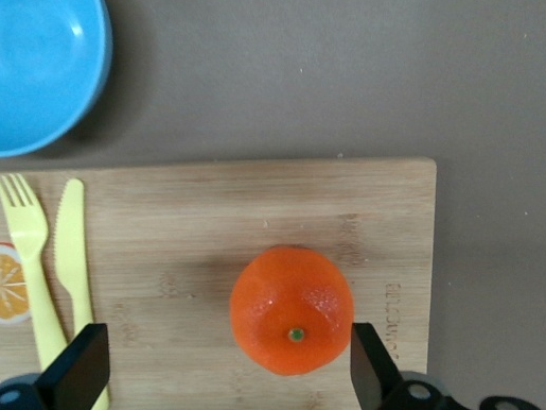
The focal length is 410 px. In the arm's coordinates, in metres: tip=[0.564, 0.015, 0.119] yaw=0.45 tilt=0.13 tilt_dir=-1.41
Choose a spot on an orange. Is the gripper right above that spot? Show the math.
Orange: at (292, 309)
Where the gripper would land: (247, 235)
Error right in the image: about 0.028 m
Error up in the image: about -0.021 m
Image right, in the arm's axes = (cos(yaw), sin(yaw)) = (cos(0.45), sin(0.45)) = (0.900, 0.435)
Image up, in the arm's axes = (-sin(yaw), cos(yaw)) = (-0.435, 0.900)
Move = error right * image right + error up * image up = 0.028 * (0.900, 0.435) + (-0.021) * (-0.435, 0.900) = (0.034, -0.007) m
Goal = tip + move = (0.564, 0.015) + (0.034, -0.007) = (0.598, 0.008) m
Distance to move = sqrt(0.034^2 + (-0.007)^2) = 0.035 m
Lined up (within 0.02 m)? 0.035 >= 0.02, so no
